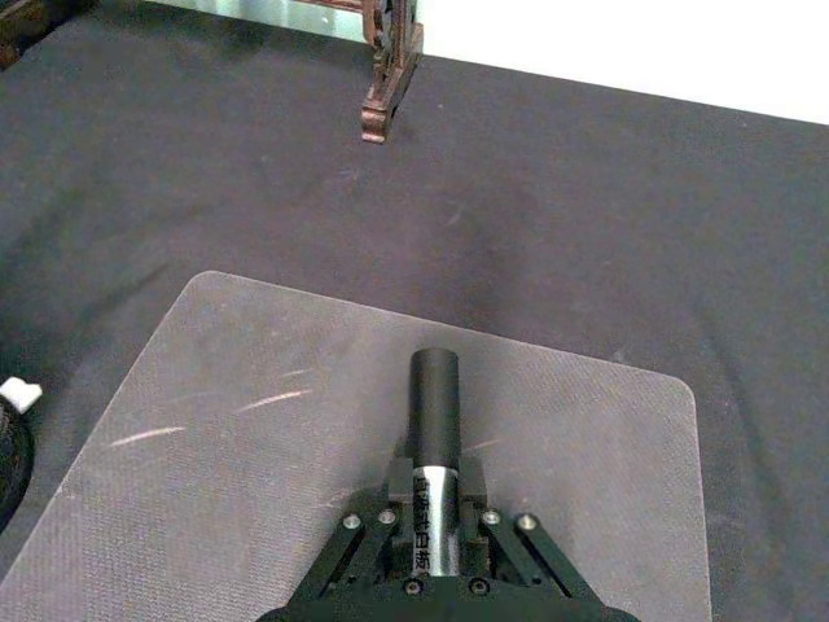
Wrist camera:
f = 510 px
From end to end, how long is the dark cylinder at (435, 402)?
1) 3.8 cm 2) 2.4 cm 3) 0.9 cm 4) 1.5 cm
1
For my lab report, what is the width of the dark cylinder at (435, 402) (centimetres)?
1.5 cm
